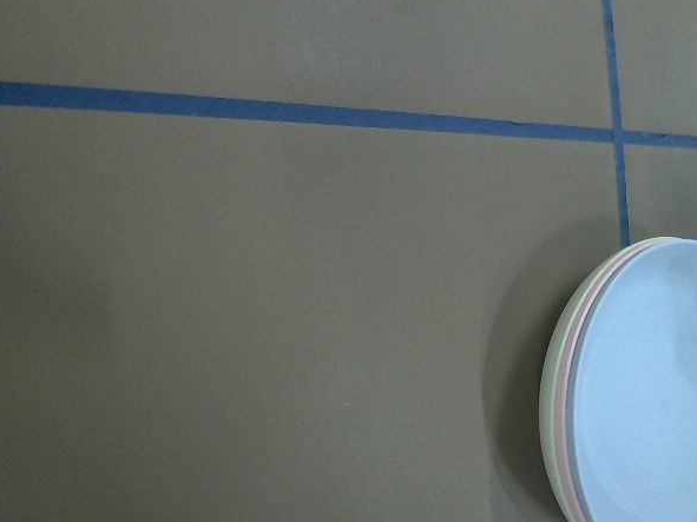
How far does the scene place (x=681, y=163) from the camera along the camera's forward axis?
0.42 m

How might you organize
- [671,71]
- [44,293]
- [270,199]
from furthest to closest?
[671,71]
[270,199]
[44,293]

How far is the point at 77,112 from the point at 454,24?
219 mm

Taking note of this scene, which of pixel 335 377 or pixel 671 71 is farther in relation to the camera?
pixel 671 71

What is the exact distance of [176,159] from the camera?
10.21 inches

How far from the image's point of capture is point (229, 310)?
267mm

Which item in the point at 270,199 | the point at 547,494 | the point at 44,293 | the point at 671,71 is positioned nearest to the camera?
the point at 44,293

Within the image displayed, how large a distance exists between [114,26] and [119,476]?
7.97 inches

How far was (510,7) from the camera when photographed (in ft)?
1.16

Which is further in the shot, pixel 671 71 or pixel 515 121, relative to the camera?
pixel 671 71

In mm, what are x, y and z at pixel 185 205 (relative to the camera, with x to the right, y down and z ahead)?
(-77, -26, 260)

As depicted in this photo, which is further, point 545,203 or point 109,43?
point 545,203

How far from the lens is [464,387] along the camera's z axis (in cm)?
32.5

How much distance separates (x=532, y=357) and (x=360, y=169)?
0.17m

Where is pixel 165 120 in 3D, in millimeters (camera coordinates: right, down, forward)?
(-85, -66, 258)

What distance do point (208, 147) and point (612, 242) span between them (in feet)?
0.93

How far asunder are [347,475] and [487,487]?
0.10 metres

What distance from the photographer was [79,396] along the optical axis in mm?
237

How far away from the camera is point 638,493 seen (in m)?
0.36

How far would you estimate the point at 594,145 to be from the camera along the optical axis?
383 mm

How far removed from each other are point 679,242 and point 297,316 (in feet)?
0.86

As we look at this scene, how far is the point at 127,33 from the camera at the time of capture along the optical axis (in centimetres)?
25.3

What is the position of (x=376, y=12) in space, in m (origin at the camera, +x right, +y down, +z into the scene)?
(0.016, -0.140, 0.310)
